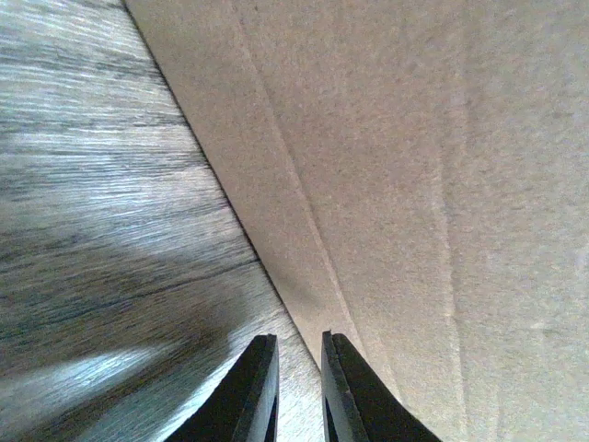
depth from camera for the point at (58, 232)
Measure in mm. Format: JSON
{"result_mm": 62}
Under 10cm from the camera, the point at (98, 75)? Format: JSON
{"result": true}
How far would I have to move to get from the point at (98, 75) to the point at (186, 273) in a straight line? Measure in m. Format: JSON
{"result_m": 0.044}
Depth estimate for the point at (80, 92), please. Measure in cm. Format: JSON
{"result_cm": 6.2}
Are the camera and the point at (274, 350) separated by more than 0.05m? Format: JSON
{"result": true}
